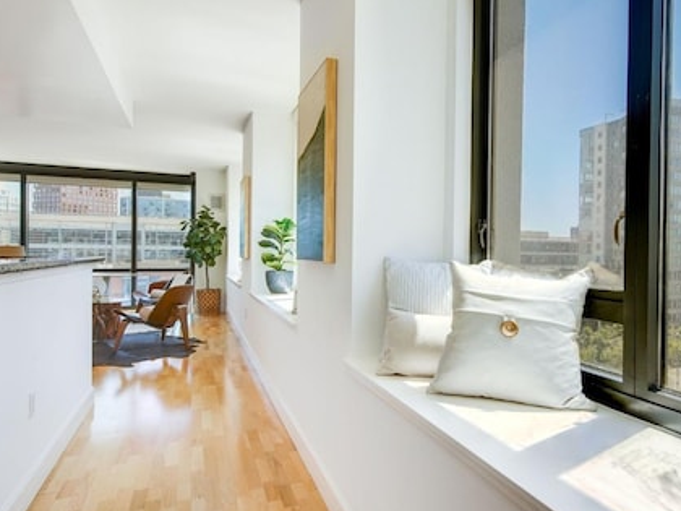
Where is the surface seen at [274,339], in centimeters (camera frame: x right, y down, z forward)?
(-47, 63, 382)

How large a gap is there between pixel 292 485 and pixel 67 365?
5.22ft

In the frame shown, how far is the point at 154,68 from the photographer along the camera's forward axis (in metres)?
4.16

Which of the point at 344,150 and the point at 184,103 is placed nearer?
the point at 344,150

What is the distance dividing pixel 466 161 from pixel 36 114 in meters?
4.81

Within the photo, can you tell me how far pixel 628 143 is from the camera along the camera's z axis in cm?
127

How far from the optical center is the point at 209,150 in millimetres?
7303

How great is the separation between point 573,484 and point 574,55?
4.26 ft

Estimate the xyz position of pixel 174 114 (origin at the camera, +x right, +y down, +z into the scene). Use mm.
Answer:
(-1721, -1494, 5520)

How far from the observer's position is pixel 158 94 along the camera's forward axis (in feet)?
15.9

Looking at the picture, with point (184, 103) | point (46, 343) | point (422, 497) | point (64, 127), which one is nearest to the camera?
point (422, 497)

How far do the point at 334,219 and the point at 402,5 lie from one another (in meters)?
0.94

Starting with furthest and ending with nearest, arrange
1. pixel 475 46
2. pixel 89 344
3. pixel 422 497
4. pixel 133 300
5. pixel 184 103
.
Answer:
pixel 133 300
pixel 184 103
pixel 89 344
pixel 475 46
pixel 422 497

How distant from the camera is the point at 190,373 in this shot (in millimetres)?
4697

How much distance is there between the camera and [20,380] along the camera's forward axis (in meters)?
2.33

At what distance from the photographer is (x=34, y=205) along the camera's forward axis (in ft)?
29.0

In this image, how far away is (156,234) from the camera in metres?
9.30

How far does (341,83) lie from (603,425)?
1.65 m

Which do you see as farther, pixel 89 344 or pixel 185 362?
pixel 185 362

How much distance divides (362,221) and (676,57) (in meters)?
1.19

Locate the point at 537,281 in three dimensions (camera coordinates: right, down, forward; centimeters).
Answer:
(60, 8, 146)

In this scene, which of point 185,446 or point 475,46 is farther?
point 185,446

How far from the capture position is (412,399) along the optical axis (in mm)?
1462
